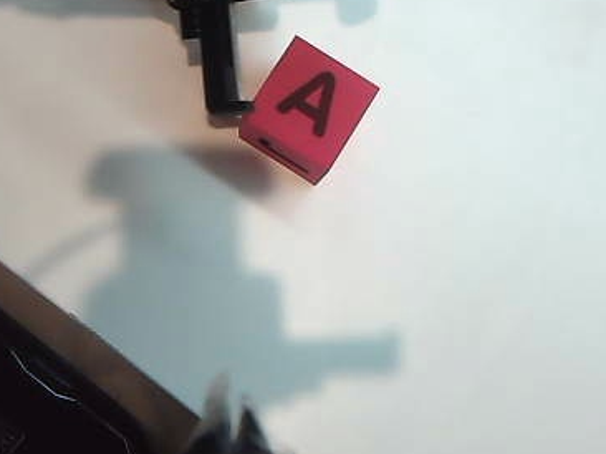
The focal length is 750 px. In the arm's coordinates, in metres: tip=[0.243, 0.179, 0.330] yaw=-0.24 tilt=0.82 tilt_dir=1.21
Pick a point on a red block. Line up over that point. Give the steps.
Red block: pixel (312, 101)
Where the gripper would land: (215, 353)
Gap right in the picture ~ 0.040 m
Gap up in the picture ~ 0.122 m
Picture right, in the arm's axes = (cos(yaw), sin(yaw)) = (cos(-0.24), sin(-0.24)) = (0.971, -0.238)
Picture up, in the arm's axes = (-sin(yaw), cos(yaw)) = (0.238, 0.971)
Move = gap right * picture right + gap up * picture up = 0.040 * (0.971, -0.238) + 0.122 * (0.238, 0.971) = (0.068, 0.109) m
Goal = tip + move = (0.243, 0.179) + (0.068, 0.109) = (0.311, 0.288) m
Length of the move = sqrt(0.068**2 + 0.109**2) = 0.128 m
Lined up before moving (within 0.02 m)? 0.128 >= 0.02, so no
